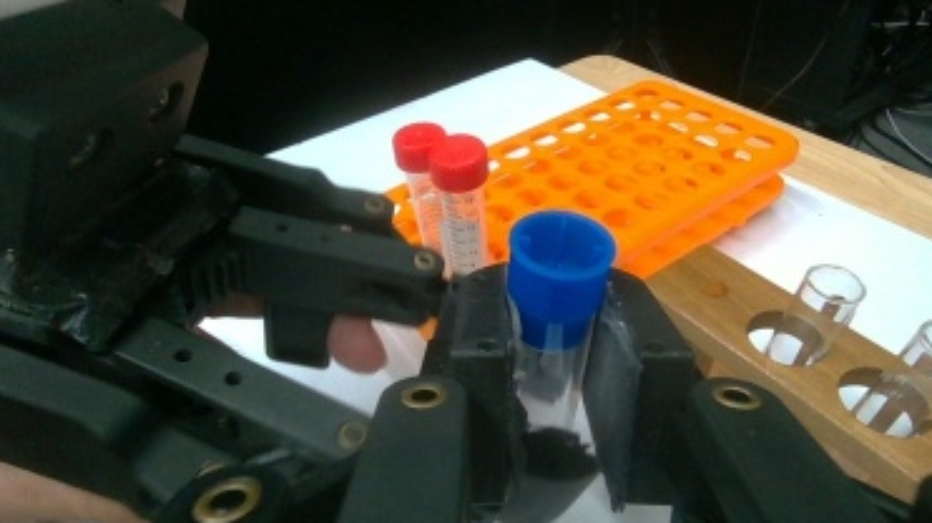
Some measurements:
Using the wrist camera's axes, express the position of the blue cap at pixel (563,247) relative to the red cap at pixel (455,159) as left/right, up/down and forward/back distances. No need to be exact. 23mm right / 37mm down / 106mm back
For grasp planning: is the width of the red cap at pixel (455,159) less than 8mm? No
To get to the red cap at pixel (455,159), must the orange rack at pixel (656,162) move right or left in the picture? Left
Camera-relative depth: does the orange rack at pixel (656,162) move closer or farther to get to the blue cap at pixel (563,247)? Closer
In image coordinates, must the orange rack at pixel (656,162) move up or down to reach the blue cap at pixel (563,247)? Down
